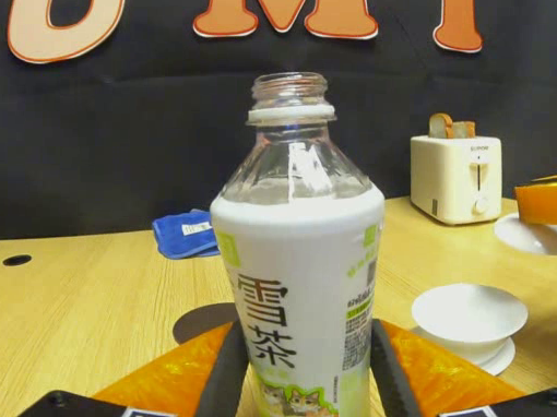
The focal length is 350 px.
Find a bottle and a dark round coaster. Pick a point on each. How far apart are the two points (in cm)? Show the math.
Bottle: pixel (297, 206), depth ≈ 9.1 cm
Dark round coaster: pixel (210, 316), depth ≈ 29.6 cm
Gap across the image ≈ 16.3 cm
Depth gap = 29.6 - 9.1 = 20.5 cm
Distance = sqrt(gap across the image^2 + depth gap^2) = sqrt(16.3^2 + 20.5^2) = 26.2 cm
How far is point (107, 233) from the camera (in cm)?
60.3
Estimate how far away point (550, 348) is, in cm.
18.6
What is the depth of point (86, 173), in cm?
55.9
